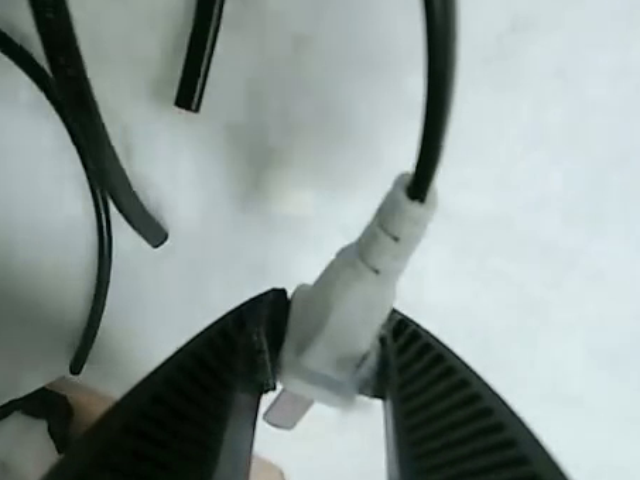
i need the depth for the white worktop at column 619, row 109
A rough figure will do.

Roughly 13 centimeters.

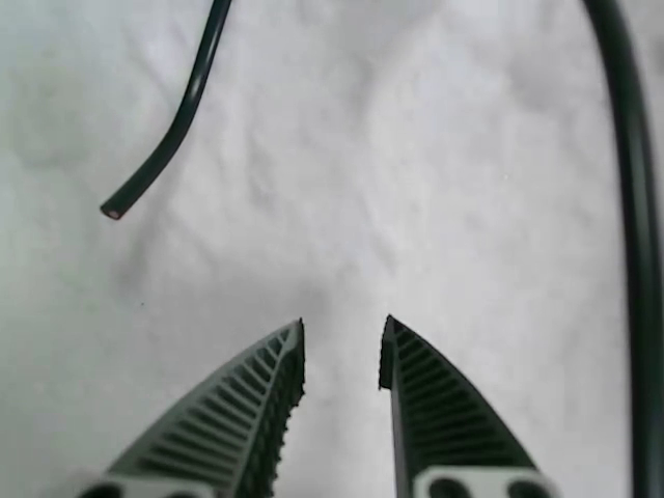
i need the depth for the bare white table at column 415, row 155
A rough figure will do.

Roughly 13 centimeters.

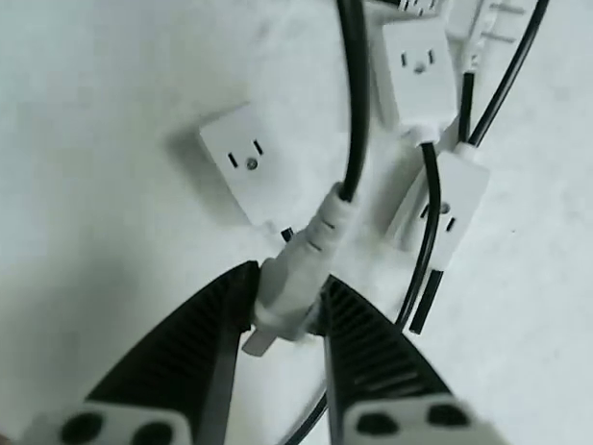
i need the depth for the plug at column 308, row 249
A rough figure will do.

Roughly 11 centimeters.

